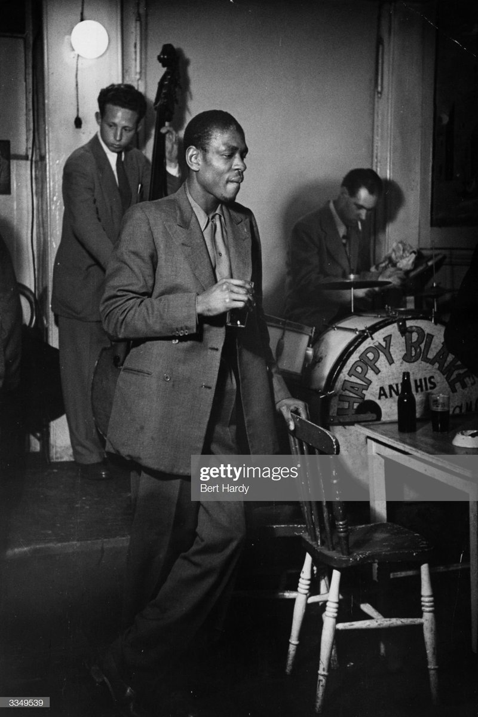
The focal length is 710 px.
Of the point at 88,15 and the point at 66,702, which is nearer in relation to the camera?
the point at 66,702

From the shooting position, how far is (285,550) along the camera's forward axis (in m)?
3.25

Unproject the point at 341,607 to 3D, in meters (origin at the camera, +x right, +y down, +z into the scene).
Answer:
(0.44, 1.06, 3.00)

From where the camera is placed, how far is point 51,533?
9.57ft

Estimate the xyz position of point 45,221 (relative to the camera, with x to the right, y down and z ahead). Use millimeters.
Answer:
(-1017, -718, 3709)

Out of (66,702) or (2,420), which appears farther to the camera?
(2,420)

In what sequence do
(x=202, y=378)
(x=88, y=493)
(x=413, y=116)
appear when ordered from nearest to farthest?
(x=202, y=378) → (x=88, y=493) → (x=413, y=116)

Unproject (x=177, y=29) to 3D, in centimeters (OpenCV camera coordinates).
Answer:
(-31, -166, 355)

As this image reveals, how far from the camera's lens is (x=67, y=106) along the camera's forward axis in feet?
11.6

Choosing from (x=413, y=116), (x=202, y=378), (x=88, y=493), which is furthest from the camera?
(x=413, y=116)

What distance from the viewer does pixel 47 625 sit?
8.98 feet

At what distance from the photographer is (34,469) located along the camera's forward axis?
3.63 metres

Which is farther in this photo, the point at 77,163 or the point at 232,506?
the point at 77,163

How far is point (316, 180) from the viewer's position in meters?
4.18

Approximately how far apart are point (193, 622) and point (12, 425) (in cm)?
173

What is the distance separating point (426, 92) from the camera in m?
4.05

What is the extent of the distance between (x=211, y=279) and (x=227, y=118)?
1.69 ft

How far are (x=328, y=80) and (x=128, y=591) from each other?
9.67 feet

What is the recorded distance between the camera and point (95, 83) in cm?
353

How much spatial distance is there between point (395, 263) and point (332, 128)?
864mm

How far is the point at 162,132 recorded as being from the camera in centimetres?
356

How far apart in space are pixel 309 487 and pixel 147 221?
1024mm

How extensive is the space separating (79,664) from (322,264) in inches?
104
